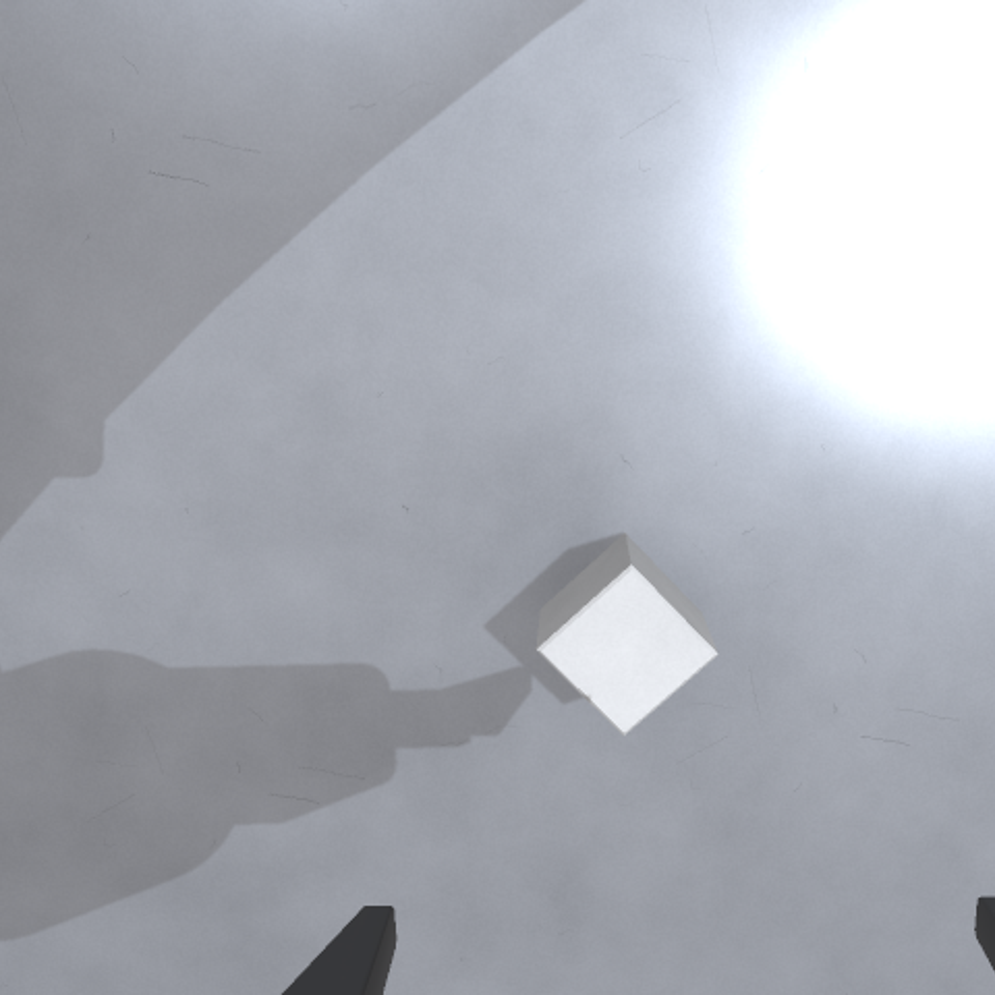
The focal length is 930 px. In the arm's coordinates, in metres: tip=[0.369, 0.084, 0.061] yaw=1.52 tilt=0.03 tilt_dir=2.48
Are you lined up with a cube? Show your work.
Cube: pixel (624, 635)
Spot straight below the gripper: (636, 638)
Offset right in the image ≈ -0.003 m
Offset up in the image ≈ 0.001 m
Image right, in the arm's axes = (cos(yaw), sin(yaw)) = (cos(1.52), sin(1.52)) = (0.051, 0.999)
Image up, in the arm's axes = (-sin(yaw), cos(yaw)) = (-0.999, 0.051)
Move = offset right × image right + offset up × image up = -0.003 × (0.051, 0.999) + 0.001 × (-0.999, 0.051) = (-0.001, -0.003) m
Goal = tip + move = (0.369, 0.084) + (-0.001, -0.003) = (0.368, 0.081) m
Distance to move = √((-0.001)² + (-0.003)²) = 0.003 m
Lined up (within 0.02 m)? 0.003 < 0.02, so yes
